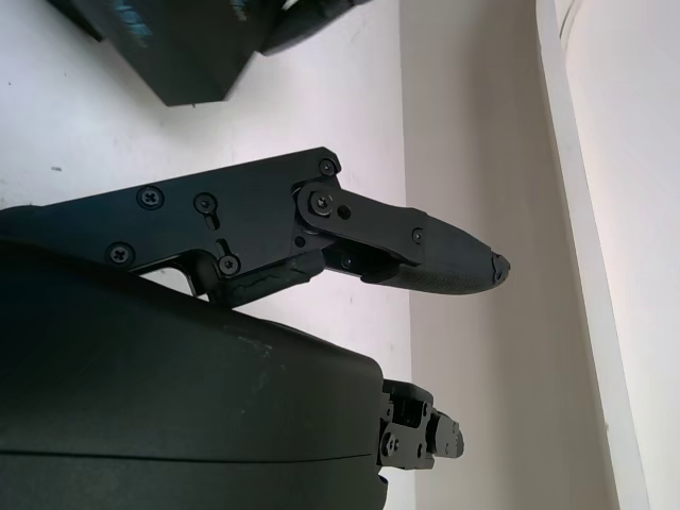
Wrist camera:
distance from camera to the spot at pixel (643, 151) (mm)? 729 millimeters
Estimate depth: the spot at pixel (250, 172). Measure in mm. 84 millimeters
depth from camera for the spot at pixel (235, 184)
Measure in mm. 82 millimeters
Which is the more distant of the spot at pixel (464, 404) and the spot at pixel (326, 285)? The spot at pixel (464, 404)
distance camera the spot at pixel (351, 284)
Measure in mm. 463 millimeters
how far the spot at pixel (351, 284) from the spot at pixel (326, 285)
Measure in mm. 53 millimeters
